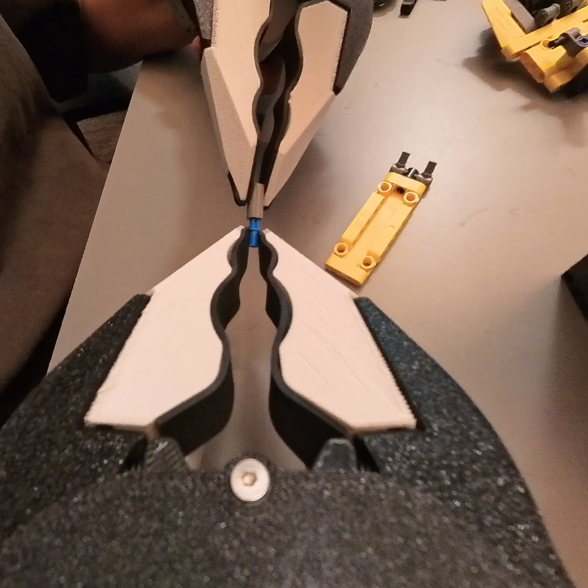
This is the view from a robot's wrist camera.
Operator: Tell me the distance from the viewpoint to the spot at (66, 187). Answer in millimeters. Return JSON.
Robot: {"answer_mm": 255}
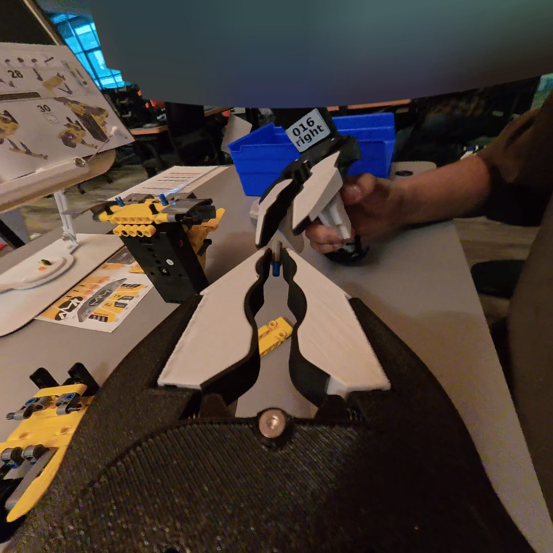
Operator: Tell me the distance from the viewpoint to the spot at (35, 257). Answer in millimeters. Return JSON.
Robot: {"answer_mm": 412}
